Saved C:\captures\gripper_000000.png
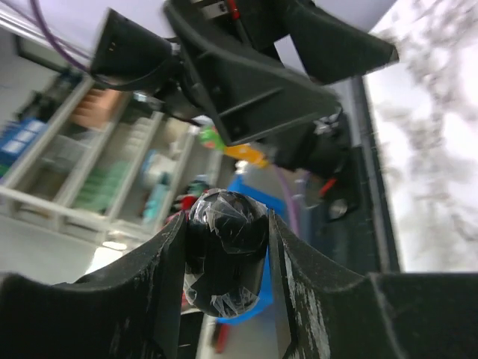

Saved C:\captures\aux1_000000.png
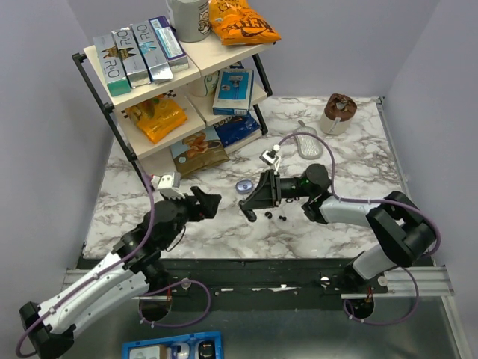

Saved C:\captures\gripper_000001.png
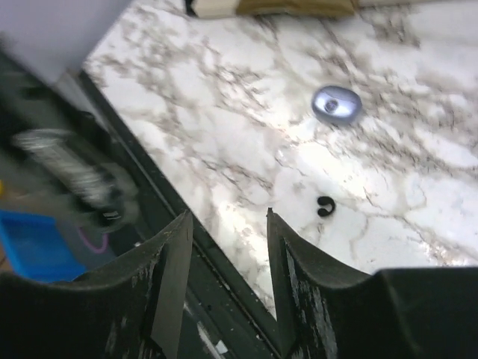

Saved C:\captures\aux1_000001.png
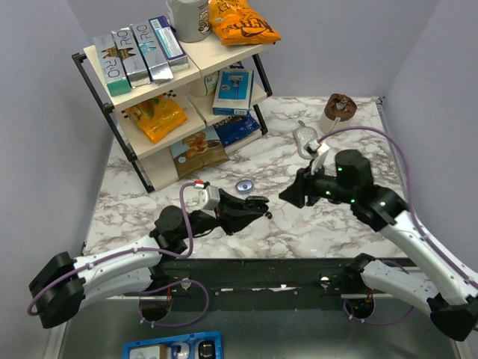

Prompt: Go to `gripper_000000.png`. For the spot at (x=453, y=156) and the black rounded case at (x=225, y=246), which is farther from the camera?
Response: That would be the spot at (x=453, y=156).

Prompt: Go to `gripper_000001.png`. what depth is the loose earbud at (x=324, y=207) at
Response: The depth is 14.8 inches.

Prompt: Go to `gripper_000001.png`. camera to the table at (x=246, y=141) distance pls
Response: The table at (x=246, y=141) sits about 17.5 inches away.

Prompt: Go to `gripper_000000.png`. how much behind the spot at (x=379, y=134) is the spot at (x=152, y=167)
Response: 77.2 inches farther.

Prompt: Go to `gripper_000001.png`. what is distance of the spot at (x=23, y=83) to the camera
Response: It's roughly 6.9 inches from the lens.

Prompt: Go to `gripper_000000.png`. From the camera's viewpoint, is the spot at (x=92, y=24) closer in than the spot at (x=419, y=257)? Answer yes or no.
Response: No

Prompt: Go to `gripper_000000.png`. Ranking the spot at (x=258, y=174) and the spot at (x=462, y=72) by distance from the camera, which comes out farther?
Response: The spot at (x=258, y=174) is more distant.

